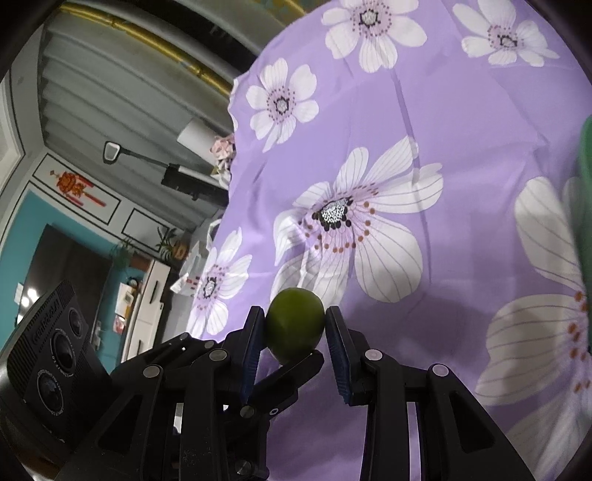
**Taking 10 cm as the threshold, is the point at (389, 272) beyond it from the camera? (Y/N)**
Y

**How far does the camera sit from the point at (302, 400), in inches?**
7.4 in

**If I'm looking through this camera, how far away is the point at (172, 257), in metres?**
2.103 m

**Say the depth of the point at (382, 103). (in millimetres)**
303 mm

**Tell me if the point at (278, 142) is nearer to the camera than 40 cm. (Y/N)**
N

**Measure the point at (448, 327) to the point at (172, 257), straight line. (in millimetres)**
2400 mm

